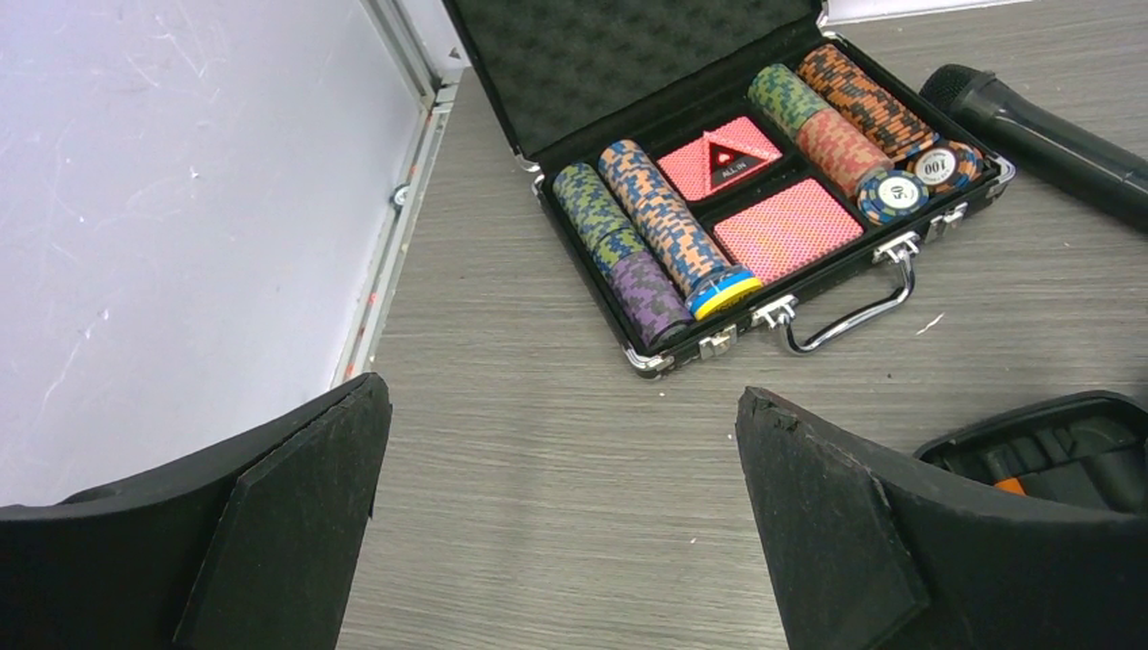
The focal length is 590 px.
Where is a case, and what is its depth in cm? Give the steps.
Location: (604, 71)
Edges: (551, 219), (860, 50)
Size in pixels = sqrt((860 - 551)^2 + (219 - 50)^2) = 352 px
True size ≈ 29.4 cm
Distance = focal length * true size / size in pixels = 590 * 29.4 / 352 = 49.3 cm
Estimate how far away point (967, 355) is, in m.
0.385
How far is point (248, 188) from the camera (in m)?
0.451
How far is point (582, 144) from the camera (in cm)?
50.4
